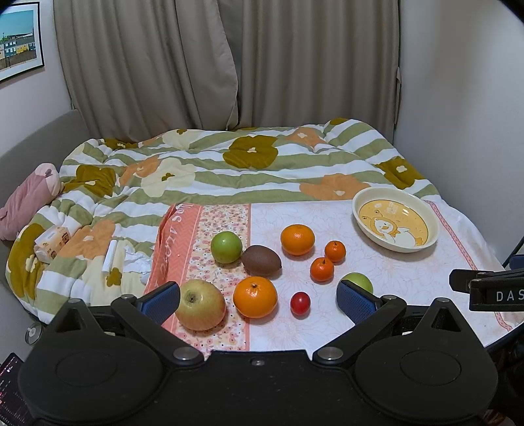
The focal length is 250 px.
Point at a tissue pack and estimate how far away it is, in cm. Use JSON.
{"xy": [52, 242], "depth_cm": 63.0}
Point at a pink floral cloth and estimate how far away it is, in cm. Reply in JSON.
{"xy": [360, 262], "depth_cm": 39.9}
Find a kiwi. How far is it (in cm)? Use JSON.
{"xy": [261, 260], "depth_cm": 38.0}
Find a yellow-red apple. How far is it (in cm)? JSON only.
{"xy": [200, 305], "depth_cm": 29.8}
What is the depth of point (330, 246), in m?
0.40
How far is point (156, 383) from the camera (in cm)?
4.6
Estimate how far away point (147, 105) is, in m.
1.30
